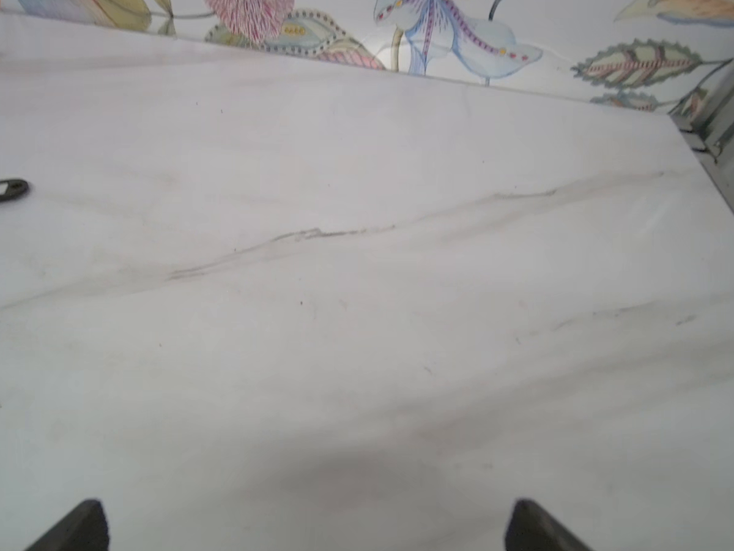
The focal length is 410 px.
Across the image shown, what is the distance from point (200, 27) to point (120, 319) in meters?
0.37

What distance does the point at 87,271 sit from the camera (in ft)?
0.68

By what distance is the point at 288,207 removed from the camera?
0.27 meters

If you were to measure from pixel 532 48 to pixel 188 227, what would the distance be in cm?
38.4

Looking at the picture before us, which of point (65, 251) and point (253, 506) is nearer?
point (253, 506)

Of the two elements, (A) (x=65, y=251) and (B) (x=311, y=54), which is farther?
(B) (x=311, y=54)

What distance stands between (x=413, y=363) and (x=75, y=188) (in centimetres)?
23.5

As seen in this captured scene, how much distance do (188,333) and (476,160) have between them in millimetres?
246

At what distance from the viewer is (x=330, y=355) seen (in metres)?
0.21

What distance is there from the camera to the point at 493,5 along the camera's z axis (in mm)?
422

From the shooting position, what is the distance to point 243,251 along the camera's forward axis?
0.777ft

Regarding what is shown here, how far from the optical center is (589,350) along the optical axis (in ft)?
0.79

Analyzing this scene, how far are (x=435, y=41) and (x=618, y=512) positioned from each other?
0.41 m

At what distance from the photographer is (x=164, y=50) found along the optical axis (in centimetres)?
37.2

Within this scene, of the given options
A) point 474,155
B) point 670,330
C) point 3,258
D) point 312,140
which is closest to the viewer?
point 3,258

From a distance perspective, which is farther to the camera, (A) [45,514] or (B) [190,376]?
(B) [190,376]

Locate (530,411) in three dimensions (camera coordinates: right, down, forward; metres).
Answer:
(0.076, 0.061, 0.210)

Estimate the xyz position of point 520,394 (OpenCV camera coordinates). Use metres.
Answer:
(0.073, 0.055, 0.215)

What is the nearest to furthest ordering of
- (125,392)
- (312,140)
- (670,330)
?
(125,392)
(670,330)
(312,140)

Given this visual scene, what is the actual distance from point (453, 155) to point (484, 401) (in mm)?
193

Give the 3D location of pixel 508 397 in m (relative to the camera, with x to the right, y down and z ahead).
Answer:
(0.067, 0.056, 0.213)

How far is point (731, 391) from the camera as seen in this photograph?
24.0 centimetres

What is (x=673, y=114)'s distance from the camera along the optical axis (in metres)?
0.47
